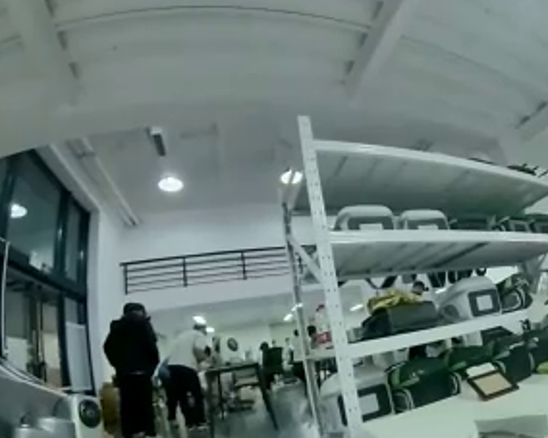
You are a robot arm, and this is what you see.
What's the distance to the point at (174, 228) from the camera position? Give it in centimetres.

712 cm

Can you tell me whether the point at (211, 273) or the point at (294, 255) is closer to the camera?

the point at (294, 255)

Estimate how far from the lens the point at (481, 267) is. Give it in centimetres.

174 cm

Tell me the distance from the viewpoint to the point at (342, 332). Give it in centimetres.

89 cm

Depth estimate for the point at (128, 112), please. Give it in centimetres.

211 cm

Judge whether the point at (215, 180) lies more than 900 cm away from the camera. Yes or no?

no

